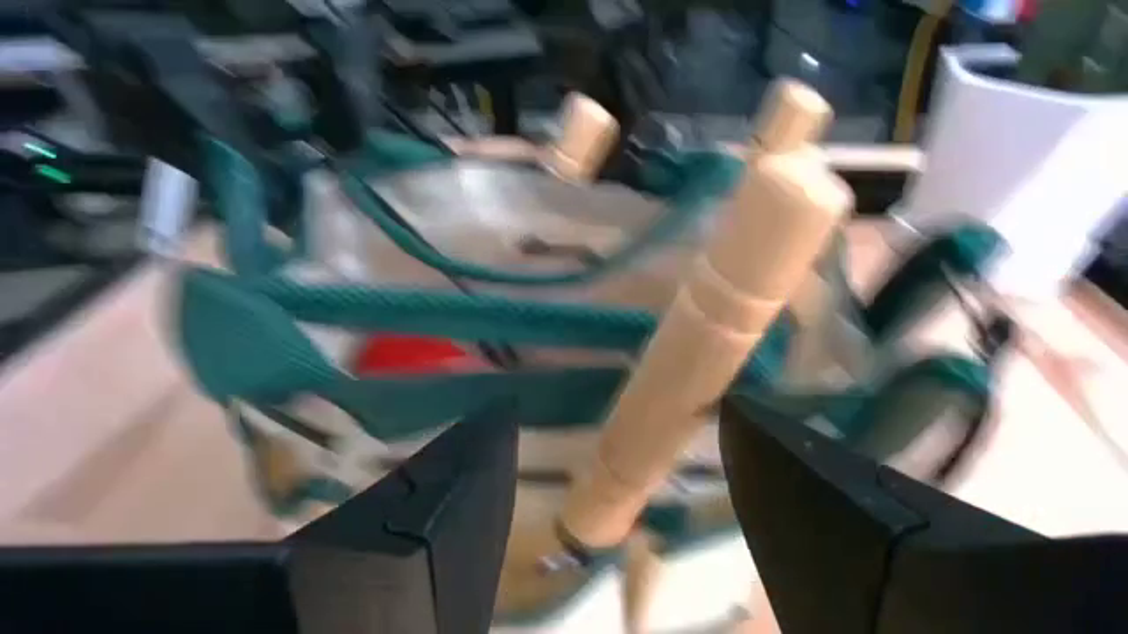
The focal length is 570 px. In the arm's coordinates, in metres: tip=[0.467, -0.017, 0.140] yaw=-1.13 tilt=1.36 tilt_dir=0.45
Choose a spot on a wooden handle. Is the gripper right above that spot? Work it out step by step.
Wooden handle: at (714, 317)
Going straight down, the gripper lands at: (630, 413)
Offset right in the image ~ 0.013 m
Offset up in the image ~ -0.002 m
Image right, in the arm's axes = (cos(yaw), sin(yaw)) = (cos(-1.13), sin(-1.13)) = (0.427, -0.904)
Image up, in the arm's axes = (-sin(yaw), cos(yaw)) = (0.904, 0.427)
Move = offset right * image right + offset up * image up = 0.013 * (0.427, -0.904) + (-0.002) * (0.904, 0.427) = (0.004, -0.013) m
Goal = tip + move = (0.467, -0.017) + (0.004, -0.013) = (0.471, -0.030) m
Distance to move = sqrt(0.004**2 + (-0.013)**2) = 0.014 m
Lined up (within 0.02 m)? 0.014 < 0.02, so yes
